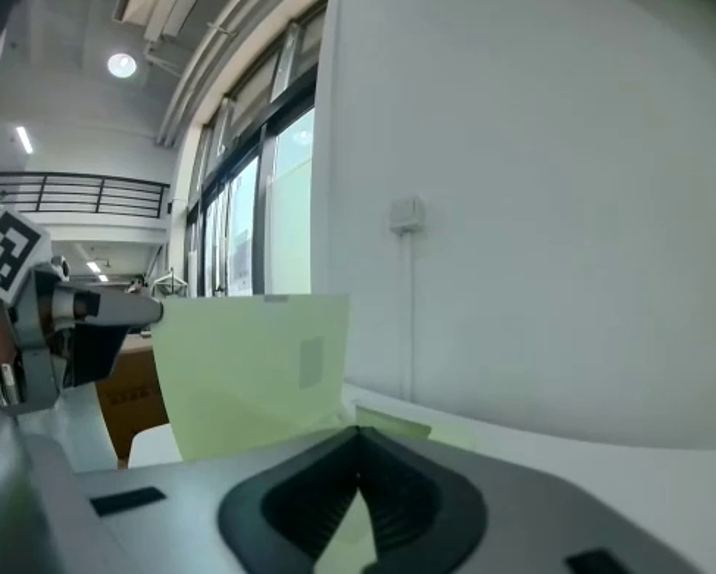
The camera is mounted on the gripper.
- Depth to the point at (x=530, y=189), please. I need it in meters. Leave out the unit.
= 0.408
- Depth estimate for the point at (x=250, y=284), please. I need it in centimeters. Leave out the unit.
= 177.9
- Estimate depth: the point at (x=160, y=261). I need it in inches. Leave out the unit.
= 138.7
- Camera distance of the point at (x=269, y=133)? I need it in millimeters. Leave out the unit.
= 1712
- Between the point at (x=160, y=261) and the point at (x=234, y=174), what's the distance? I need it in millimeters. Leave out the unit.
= 2893
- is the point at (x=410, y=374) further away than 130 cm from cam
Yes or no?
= No.
